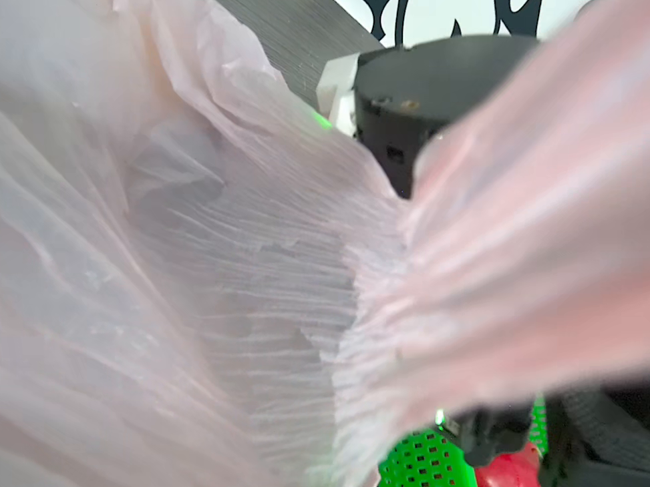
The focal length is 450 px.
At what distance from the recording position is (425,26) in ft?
2.319

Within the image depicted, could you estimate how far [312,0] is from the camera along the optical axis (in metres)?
0.567

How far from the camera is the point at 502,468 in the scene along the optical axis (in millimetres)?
292

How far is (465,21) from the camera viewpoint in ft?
2.336
